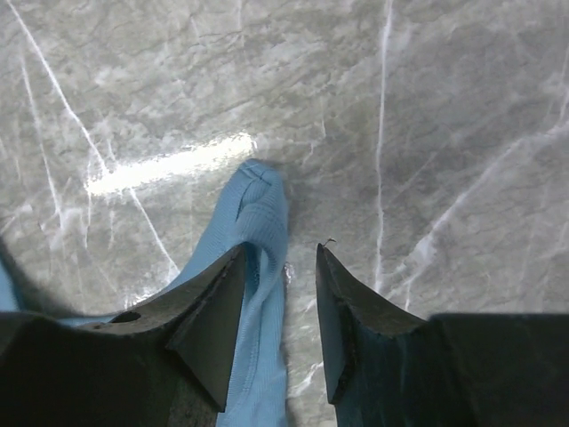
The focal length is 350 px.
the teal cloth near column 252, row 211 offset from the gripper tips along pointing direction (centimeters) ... 3.7
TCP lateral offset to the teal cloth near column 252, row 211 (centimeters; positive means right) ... -1.6
